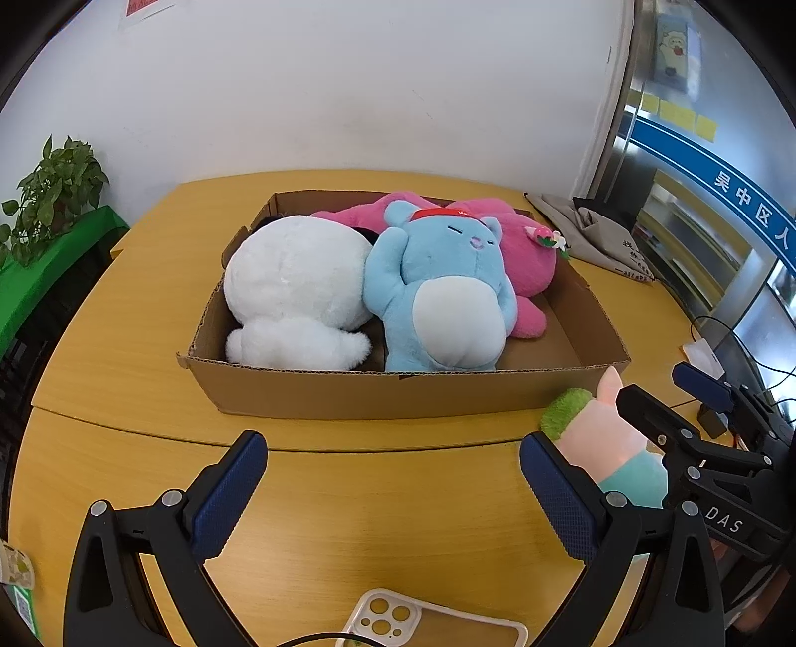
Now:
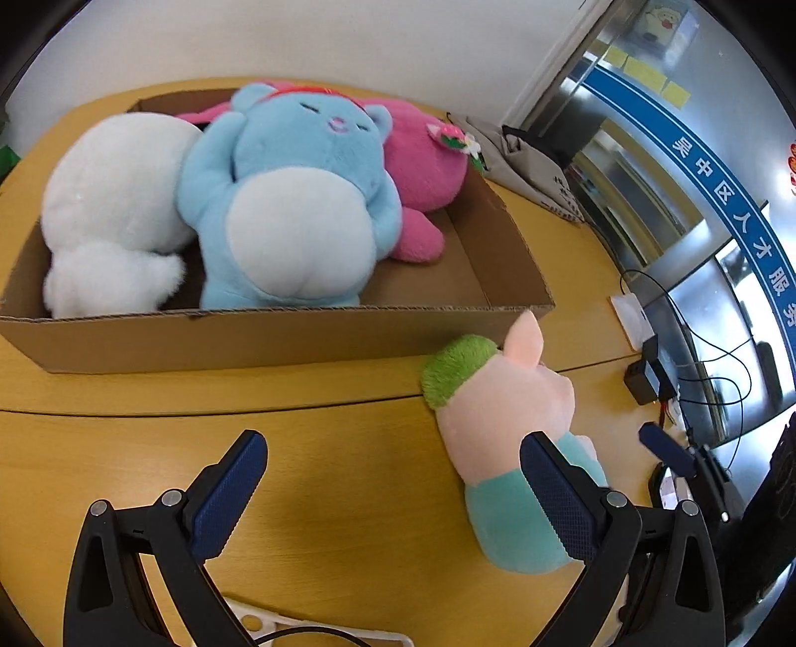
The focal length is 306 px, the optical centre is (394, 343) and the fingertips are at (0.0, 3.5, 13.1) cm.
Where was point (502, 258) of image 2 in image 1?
[590, 328]
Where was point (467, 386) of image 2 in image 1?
[574, 423]
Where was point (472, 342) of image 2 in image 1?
[575, 392]
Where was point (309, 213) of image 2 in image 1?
[469, 309]
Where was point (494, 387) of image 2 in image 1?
[593, 423]
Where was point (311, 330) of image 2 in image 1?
[473, 388]
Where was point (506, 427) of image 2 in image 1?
[603, 453]
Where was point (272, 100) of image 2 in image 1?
[421, 219]
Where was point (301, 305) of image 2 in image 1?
[466, 371]
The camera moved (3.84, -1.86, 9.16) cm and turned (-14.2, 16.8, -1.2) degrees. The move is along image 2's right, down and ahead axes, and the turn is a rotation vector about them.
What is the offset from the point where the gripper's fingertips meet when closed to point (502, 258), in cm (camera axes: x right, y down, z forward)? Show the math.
In image 1: (590, 328)
Lens distortion: too large to triangulate
Depth ≈ 30.0 cm
Right of the camera ≈ 11.4 cm
Down from the camera ≈ -9.0 cm
Offset = (right, down, depth) − fingertips = (11.4, -9.0, 30.0) − (0.0, 3.5, 13.1) = (11.4, -12.5, 16.9) cm
If I closed now, would that point be between the fingertips? no
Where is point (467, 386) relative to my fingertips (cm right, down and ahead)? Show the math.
In image 1: (574, 423)
Lens distortion: too large to triangulate
Depth ≈ 19.5 cm
Right of the camera ≈ 4.8 cm
Down from the camera ≈ 2.8 cm
Offset = (right, down, depth) − fingertips = (4.8, 2.8, 19.5) − (0.0, 3.5, 13.1) = (4.8, -0.7, 6.4) cm
If I closed now, would that point be between the fingertips? no
